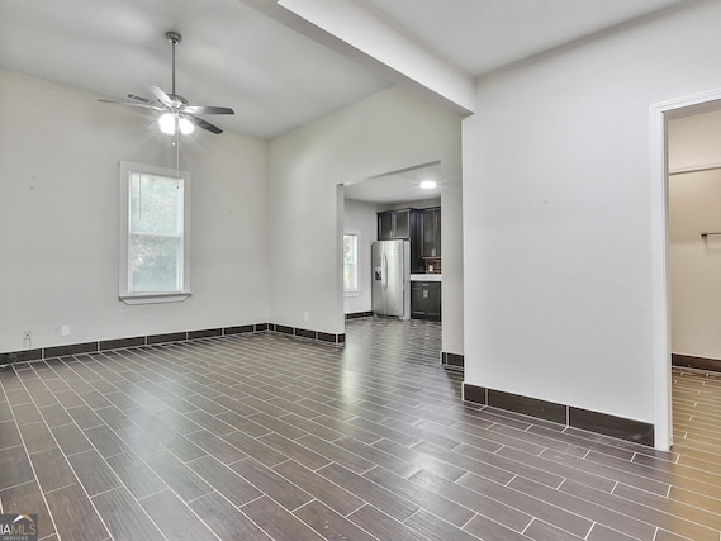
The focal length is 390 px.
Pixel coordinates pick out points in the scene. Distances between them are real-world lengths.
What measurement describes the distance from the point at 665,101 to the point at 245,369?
409 cm

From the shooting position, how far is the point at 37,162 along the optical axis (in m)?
4.38

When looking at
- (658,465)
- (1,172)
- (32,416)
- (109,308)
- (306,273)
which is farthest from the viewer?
(306,273)

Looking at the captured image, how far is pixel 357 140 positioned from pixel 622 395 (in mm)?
3902

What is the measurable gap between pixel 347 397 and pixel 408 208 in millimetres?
6165

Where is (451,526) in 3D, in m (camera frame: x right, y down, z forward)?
(0.38, 1.07, 1.62)

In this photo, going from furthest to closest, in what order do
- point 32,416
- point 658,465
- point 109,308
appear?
point 109,308, point 32,416, point 658,465

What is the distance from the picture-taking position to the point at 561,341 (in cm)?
267

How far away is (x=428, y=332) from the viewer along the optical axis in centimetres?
654

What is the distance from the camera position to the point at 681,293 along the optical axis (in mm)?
4104

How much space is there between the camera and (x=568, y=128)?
2640mm

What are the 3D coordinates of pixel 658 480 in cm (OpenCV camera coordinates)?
(150, 106, 195)

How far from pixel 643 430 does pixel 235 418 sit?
2653 mm

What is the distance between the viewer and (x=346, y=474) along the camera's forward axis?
203 cm

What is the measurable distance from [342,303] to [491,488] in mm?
3703

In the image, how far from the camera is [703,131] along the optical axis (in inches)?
144

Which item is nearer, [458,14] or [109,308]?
[458,14]

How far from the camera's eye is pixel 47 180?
14.6ft

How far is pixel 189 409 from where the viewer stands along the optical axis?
2953 mm

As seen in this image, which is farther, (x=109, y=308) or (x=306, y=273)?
(x=306, y=273)

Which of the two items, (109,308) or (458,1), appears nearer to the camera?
(458,1)

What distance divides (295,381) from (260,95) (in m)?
3.41

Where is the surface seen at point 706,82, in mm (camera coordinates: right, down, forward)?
(1950, -1057, 2180)
